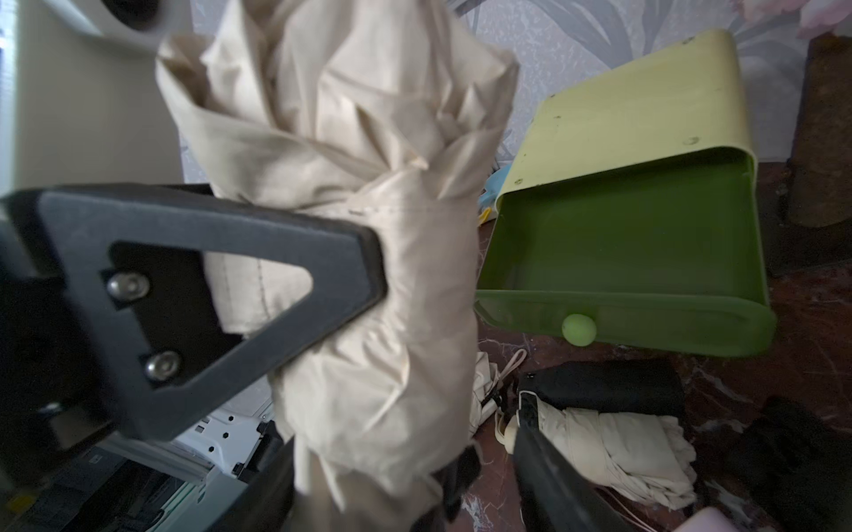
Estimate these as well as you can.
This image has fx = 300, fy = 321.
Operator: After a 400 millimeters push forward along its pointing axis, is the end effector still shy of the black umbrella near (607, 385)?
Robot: No
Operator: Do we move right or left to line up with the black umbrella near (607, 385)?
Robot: Right
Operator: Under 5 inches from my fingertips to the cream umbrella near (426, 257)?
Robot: Yes
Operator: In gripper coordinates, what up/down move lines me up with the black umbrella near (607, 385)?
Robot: 152 millimeters down
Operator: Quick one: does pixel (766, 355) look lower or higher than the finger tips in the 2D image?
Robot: Higher
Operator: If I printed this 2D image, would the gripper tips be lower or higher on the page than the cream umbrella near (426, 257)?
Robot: Lower
